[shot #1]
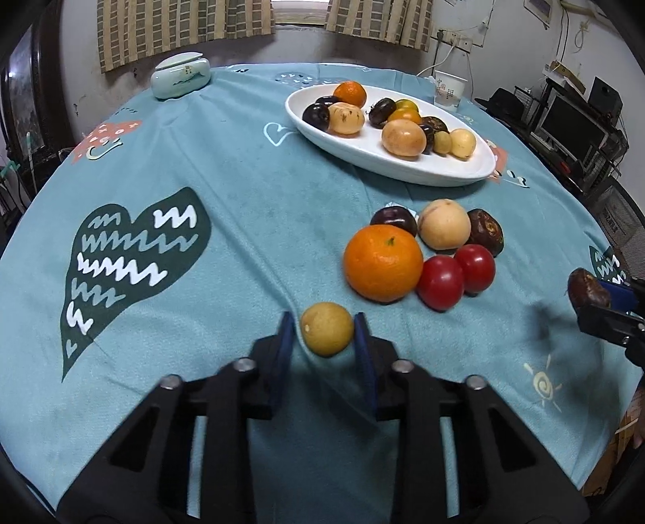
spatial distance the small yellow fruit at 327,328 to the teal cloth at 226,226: 0.100 metres.
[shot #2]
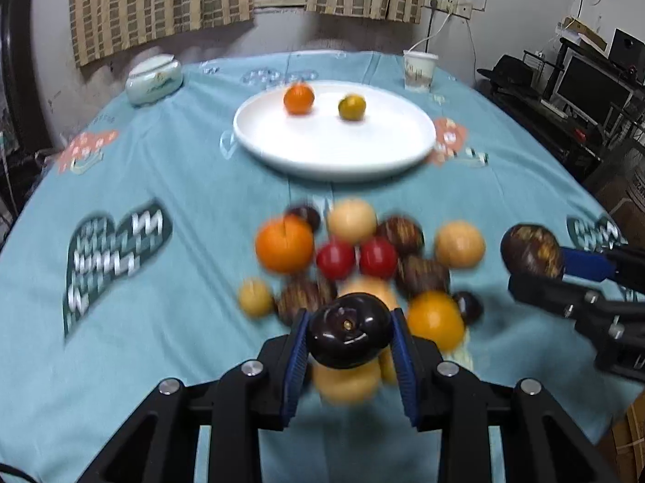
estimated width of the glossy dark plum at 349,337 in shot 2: 0.035 metres.
